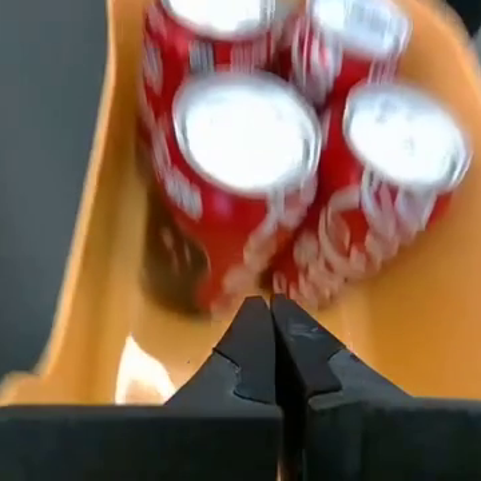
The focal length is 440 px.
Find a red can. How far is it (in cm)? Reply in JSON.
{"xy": [396, 158], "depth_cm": 16.6}
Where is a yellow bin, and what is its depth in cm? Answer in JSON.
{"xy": [461, 322], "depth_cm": 19.5}
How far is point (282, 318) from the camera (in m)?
0.090
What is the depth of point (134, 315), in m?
0.236
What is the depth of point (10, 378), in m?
0.211
